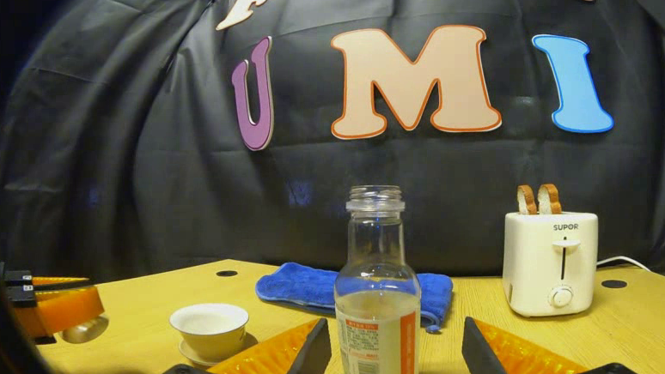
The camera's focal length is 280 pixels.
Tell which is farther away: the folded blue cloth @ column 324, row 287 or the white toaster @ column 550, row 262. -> the folded blue cloth
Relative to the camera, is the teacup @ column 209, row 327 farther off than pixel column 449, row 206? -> no
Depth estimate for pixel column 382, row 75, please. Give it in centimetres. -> ~61.9 centimetres
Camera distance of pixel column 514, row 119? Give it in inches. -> ~19.5 inches
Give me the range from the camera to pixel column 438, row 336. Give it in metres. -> ~0.303 metres
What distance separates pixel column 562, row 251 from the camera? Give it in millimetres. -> ~265 millimetres
